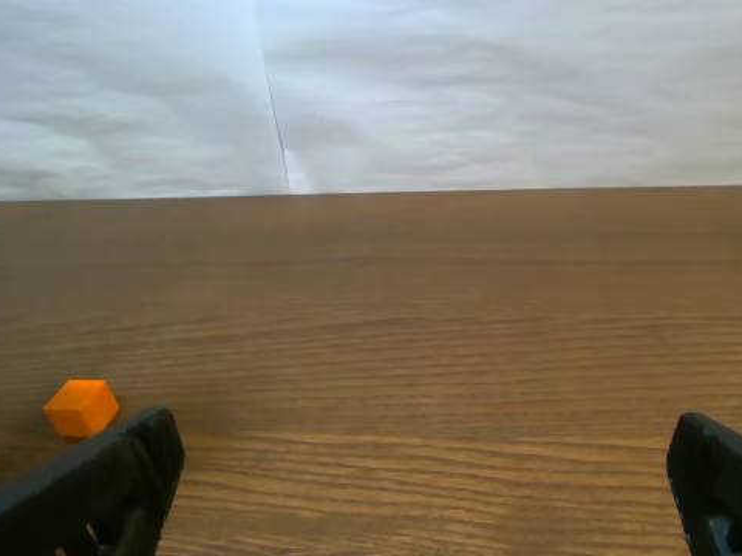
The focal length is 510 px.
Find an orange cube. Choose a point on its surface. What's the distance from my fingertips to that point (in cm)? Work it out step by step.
Where the fingertips would meet: pixel (424, 439), depth ≈ 9.9 cm
Orange cube: pixel (82, 406), depth ≈ 31.8 cm
Ahead = object depth - fingertip depth = 31.8 - 9.9 = 21.9 cm
Right of the fingertips ≈ -21.5 cm
Down from the fingertips ≈ 4.8 cm
Straight-line distance = √(ahead² + right² + down²) = √(21.9² + (-21.5)² + 4.8²) = 31.1 cm
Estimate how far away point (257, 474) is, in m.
0.30
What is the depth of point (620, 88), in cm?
54.8
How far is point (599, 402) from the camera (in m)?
0.33
